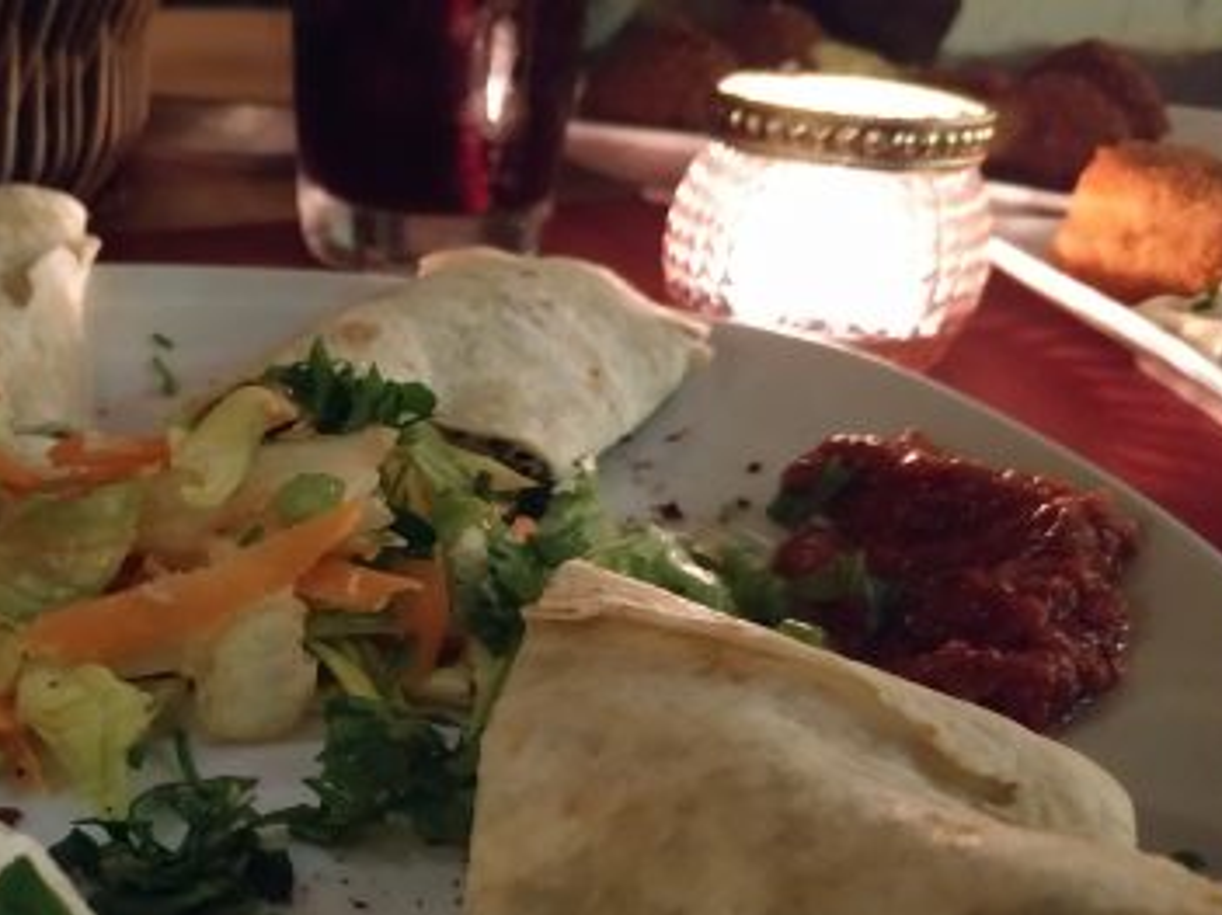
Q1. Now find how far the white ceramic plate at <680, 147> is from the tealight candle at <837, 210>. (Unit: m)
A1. 0.123 m

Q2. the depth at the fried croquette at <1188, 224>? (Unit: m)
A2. 0.708 m

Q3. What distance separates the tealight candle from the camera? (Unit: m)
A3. 0.655 m

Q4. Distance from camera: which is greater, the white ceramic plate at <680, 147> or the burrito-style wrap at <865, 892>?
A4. The white ceramic plate

